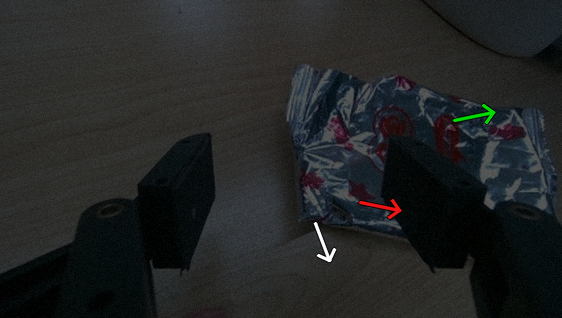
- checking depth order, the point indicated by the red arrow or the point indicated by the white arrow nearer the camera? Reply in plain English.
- That would be the point indicated by the red arrow.
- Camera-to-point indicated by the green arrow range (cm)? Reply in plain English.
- The camera is 17.7 centimetres from the point indicated by the green arrow.
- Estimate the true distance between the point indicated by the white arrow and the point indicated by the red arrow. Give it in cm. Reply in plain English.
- The distance is about 5.2 centimetres.
